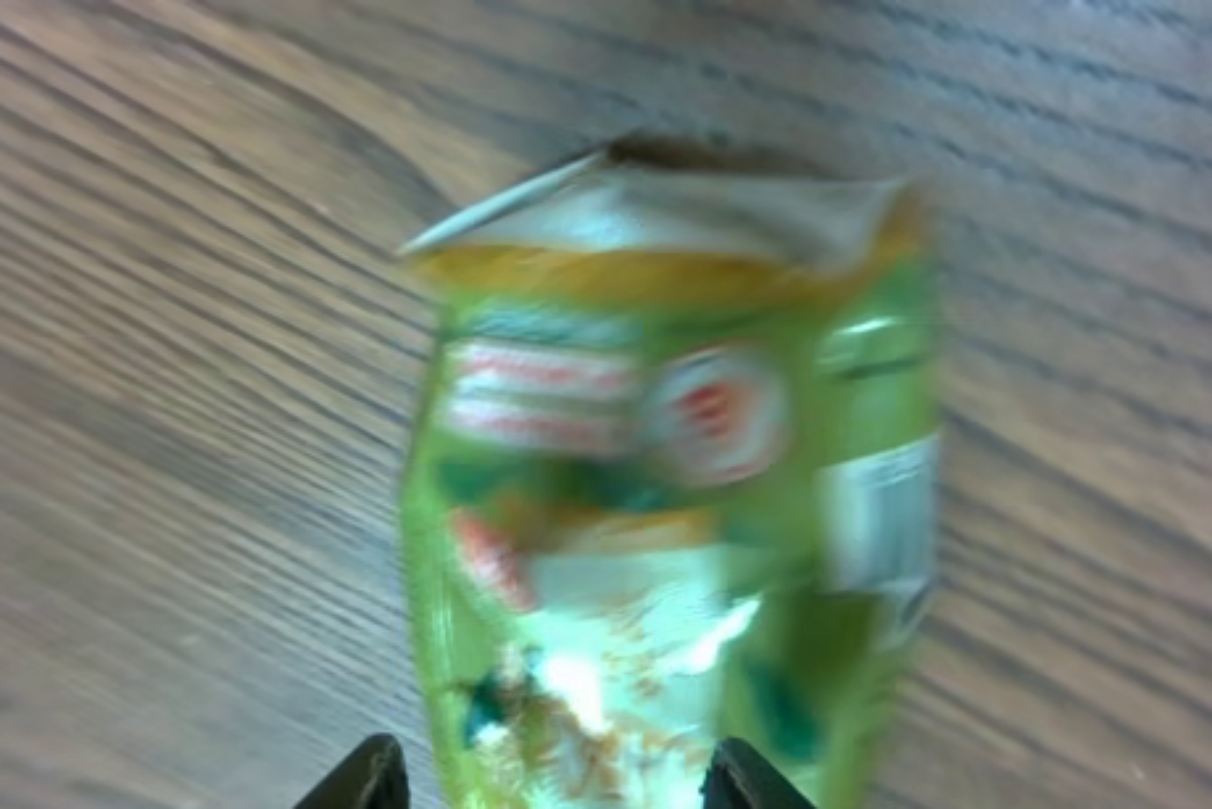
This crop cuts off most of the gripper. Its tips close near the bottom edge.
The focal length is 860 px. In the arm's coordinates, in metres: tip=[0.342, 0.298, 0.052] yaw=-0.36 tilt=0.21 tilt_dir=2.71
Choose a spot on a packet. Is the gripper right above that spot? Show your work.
Packet: at (667, 499)
Spot straight below the gripper: (581, 676)
Offset right in the image ≈ 0.010 m
Offset up in the image ≈ 0.023 m
Image right, in the arm's axes = (cos(yaw), sin(yaw)) = (cos(-0.36), sin(-0.36)) = (0.936, -0.352)
Image up, in the arm's axes = (-sin(yaw), cos(yaw)) = (0.352, 0.936)
Move = offset right × image right + offset up × image up = 0.010 × (0.936, -0.352) + 0.023 × (0.352, 0.936) = (0.017, 0.018) m
New position = tip + move = (0.342, 0.298) + (0.017, 0.018) = (0.359, 0.316) m
Distance to move = √(0.017² + 0.018²) = 0.025 m
Lined up (within 0.02 m)? 0.025 ≥ 0.02, so no
